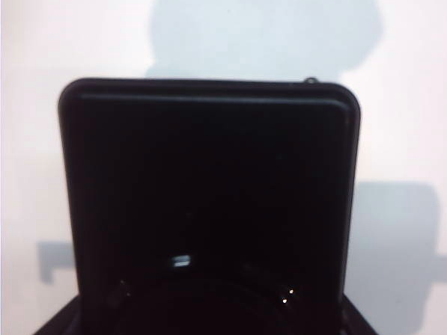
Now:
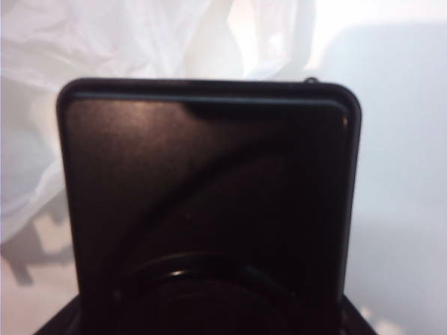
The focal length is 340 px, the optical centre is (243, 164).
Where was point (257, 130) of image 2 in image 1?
moved
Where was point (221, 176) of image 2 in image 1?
moved
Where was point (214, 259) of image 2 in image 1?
moved
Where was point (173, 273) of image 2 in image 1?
moved
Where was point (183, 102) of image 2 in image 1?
moved
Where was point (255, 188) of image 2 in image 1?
moved
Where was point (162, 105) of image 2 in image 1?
moved
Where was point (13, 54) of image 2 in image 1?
out of view
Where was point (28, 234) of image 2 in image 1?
out of view
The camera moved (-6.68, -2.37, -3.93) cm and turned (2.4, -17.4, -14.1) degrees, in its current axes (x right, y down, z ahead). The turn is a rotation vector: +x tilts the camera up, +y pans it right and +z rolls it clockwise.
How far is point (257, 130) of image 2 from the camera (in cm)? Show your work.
Same point in image 1: it moved, so can't triangulate
Depth ~ 7.6 cm
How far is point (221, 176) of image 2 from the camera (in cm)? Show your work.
Same point in image 1: it moved, so can't triangulate
Depth ~ 7.8 cm
